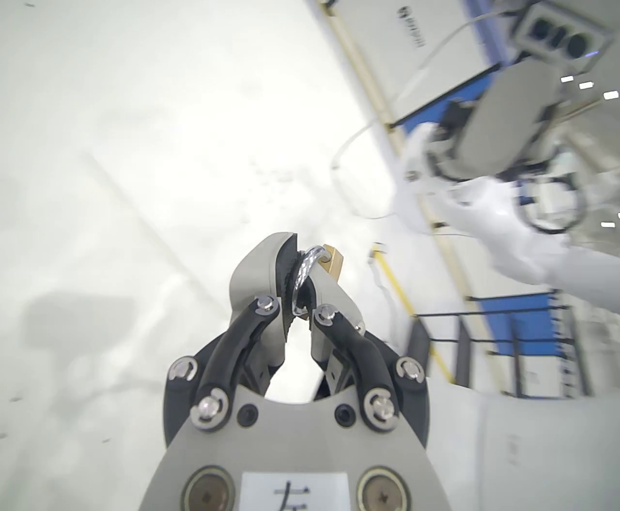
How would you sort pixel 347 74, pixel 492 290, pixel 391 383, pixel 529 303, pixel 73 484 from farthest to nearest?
1. pixel 492 290
2. pixel 529 303
3. pixel 347 74
4. pixel 73 484
5. pixel 391 383

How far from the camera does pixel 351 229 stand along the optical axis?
17.95 inches

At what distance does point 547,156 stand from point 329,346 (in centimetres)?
17.7

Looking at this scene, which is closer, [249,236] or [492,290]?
[249,236]

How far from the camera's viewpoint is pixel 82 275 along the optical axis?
16.5cm

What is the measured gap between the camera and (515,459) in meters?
0.266

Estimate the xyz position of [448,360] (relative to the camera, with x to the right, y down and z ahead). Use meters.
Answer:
(1.774, 1.263, 2.708)

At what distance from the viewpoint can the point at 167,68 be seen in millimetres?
238

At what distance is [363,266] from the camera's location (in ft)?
1.543

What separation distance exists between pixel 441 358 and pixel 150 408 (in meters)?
3.193

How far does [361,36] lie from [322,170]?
2.829m

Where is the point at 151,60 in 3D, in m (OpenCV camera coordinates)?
(-0.157, -0.204, 0.226)

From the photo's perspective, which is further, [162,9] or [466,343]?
[466,343]

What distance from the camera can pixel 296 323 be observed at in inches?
12.37

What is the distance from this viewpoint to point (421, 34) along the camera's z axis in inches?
78.32

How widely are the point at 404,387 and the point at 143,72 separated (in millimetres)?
330

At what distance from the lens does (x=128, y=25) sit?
0.211 m
